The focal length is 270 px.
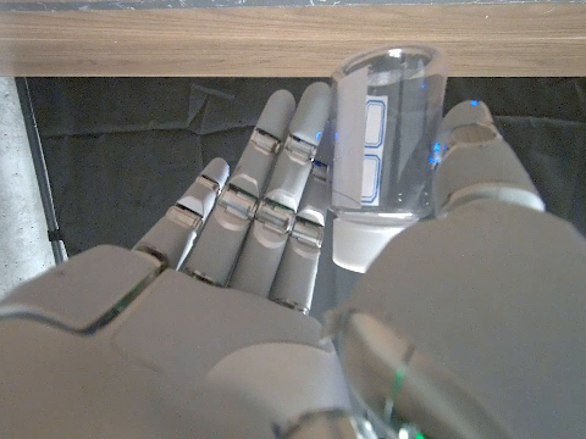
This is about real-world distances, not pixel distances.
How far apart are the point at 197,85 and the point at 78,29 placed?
0.239m

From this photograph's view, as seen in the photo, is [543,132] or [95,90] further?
[543,132]

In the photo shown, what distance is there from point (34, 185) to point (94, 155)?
0.171 meters

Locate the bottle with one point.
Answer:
(381, 128)

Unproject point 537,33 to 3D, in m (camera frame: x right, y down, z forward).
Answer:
(0.326, -0.231, 0.414)

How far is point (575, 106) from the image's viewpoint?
2.054ft

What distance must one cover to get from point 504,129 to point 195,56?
0.627 m

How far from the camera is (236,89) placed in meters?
0.568

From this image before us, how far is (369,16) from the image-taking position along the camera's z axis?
34.7 cm

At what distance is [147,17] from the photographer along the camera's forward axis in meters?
0.322

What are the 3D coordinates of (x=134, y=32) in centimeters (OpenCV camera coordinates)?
(-21.7, -23.6, 35.5)

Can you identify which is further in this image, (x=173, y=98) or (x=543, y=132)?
(x=543, y=132)

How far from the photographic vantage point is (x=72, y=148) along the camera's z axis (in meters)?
0.576

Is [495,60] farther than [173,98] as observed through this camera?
No

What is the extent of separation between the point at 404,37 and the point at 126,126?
1.810ft

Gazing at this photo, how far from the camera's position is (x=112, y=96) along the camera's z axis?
0.560 metres

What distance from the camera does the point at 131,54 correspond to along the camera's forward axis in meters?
0.426

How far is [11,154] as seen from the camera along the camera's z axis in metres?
0.550
